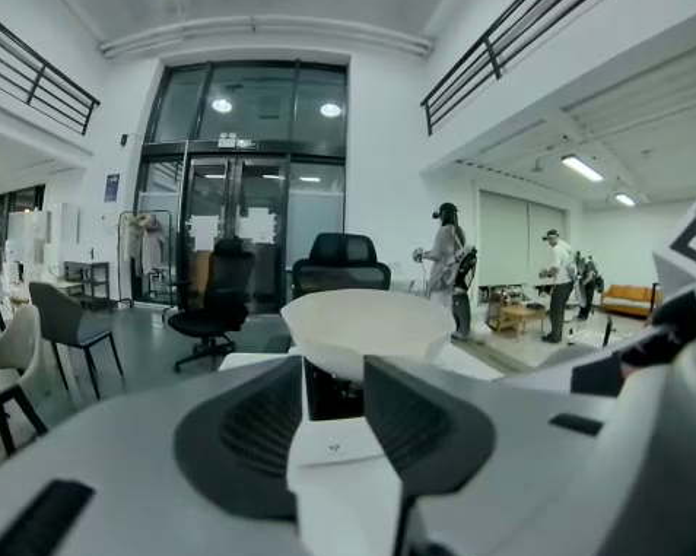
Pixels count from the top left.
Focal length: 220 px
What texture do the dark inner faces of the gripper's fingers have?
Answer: Ridged, with fine parallel ridges
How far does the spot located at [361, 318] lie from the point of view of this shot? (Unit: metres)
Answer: 0.52 m
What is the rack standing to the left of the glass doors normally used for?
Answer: It is normally used for hanging clothes.
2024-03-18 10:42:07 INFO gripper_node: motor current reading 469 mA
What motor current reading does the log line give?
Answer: 469 mA
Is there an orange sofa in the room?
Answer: Yes, there is an orange sofa on the right side of the room.
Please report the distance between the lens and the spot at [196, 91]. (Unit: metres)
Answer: 2.46 m
